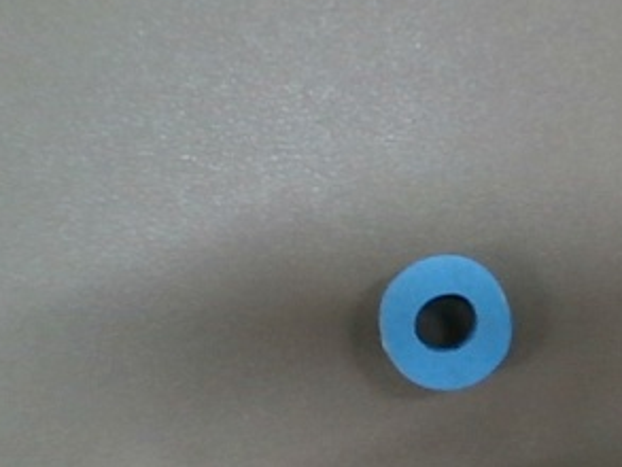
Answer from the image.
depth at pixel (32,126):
16.4 cm.
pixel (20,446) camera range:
16.6 cm.
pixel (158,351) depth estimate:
16.3 cm.
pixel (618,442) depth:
15.7 cm.
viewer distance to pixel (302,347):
16.1 cm.
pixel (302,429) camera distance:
16.2 cm.
